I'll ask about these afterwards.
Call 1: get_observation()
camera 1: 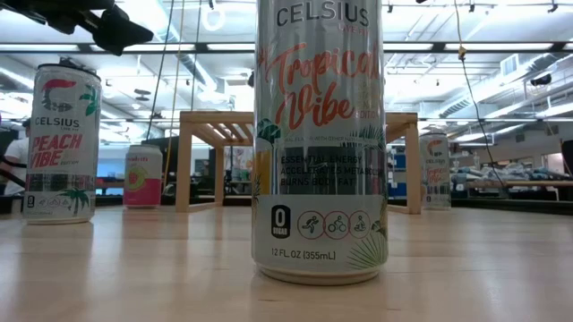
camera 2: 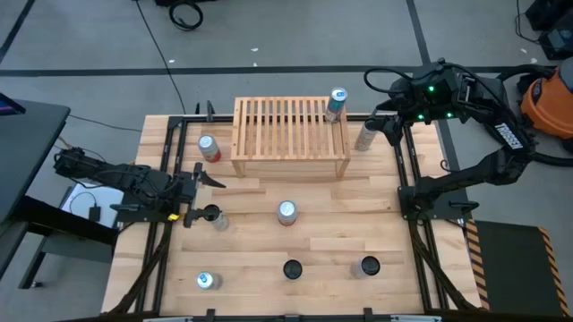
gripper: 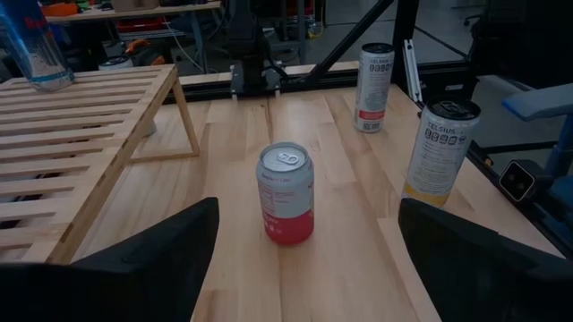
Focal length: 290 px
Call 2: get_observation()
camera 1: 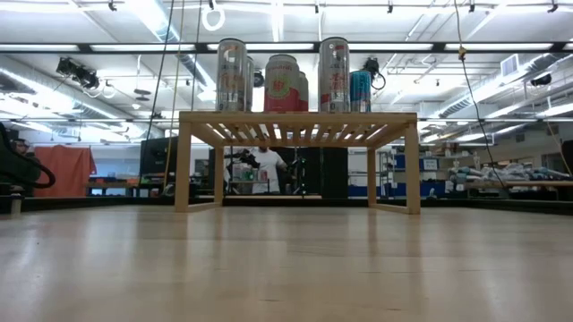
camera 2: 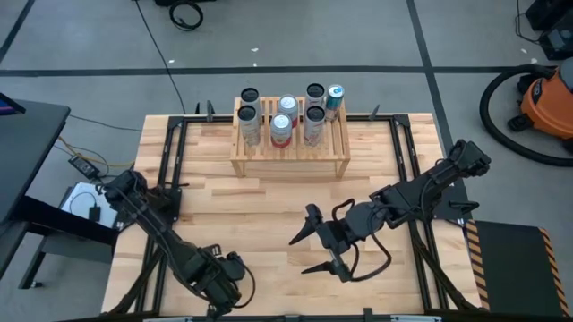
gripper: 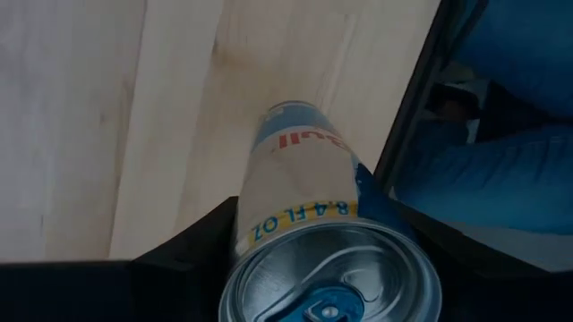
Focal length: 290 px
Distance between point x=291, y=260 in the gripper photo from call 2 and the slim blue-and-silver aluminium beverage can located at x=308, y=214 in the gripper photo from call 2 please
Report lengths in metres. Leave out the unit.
0.012

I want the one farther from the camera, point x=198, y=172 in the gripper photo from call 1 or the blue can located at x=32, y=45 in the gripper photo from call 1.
point x=198, y=172 in the gripper photo from call 1

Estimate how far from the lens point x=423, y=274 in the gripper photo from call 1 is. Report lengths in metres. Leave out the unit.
0.092

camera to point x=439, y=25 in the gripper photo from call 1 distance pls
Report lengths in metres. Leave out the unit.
4.169

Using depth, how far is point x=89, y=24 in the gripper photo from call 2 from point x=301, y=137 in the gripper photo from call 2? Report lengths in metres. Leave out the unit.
0.175

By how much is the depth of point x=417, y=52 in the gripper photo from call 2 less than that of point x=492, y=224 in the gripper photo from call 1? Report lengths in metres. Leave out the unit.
0.158

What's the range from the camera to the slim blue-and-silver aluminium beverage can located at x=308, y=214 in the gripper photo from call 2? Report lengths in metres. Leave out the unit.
0.065

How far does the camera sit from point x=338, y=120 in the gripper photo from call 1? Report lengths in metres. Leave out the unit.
0.620

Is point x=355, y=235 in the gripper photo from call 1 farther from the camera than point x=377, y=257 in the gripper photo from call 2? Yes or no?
Yes

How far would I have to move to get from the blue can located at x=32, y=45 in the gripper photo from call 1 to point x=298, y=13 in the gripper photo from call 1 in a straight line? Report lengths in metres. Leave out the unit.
3.258

